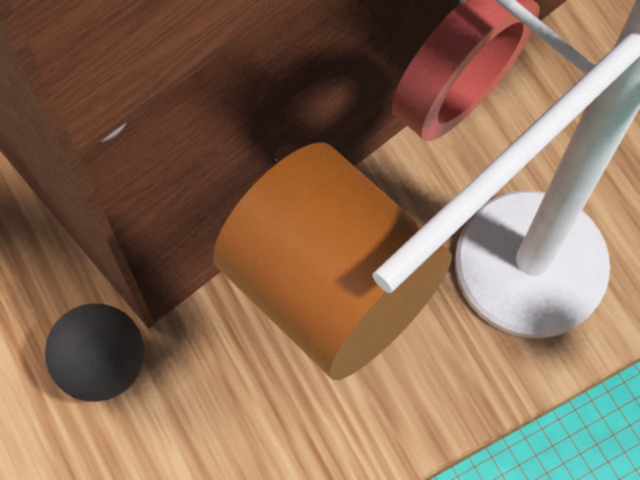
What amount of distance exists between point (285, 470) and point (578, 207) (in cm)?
26.7

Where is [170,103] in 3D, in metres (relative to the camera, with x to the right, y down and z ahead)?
(-0.114, -0.104, 0.885)

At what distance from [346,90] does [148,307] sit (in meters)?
0.226

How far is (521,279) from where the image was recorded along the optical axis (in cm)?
82.6

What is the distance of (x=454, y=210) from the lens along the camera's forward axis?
0.487 meters

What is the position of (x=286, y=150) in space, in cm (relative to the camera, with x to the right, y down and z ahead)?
(-2.5, -6.7, 86.9)

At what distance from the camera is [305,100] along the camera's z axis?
2.907 ft

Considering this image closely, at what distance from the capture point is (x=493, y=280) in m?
0.826

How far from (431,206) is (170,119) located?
20.9 cm

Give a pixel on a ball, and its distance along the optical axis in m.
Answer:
[94,352], 0.754 m

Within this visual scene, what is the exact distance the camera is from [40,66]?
1.890ft

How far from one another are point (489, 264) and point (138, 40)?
0.348 metres

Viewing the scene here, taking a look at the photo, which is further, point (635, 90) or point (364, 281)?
point (635, 90)

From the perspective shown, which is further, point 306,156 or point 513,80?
point 513,80

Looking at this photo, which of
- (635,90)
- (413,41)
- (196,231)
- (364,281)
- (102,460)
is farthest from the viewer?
(413,41)

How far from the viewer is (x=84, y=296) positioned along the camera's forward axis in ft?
2.741

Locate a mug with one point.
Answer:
[326, 258]

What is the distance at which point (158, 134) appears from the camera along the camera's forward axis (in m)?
0.875

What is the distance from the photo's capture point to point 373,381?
2.670 feet
